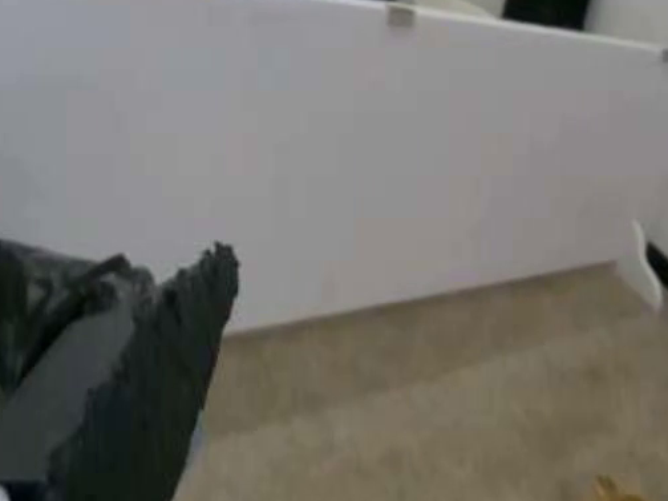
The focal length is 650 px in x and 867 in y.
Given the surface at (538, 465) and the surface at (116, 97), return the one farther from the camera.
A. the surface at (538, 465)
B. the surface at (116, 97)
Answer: A.
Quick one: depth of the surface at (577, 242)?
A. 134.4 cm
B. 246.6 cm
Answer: A.
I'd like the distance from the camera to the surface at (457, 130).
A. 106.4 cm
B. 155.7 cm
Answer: A.
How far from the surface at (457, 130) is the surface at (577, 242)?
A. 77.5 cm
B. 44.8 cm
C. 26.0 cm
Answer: B.
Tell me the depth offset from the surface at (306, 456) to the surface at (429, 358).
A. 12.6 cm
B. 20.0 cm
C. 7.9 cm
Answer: B.
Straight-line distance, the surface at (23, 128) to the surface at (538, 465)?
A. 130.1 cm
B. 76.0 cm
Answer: B.
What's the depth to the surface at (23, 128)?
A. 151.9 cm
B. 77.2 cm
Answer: B.
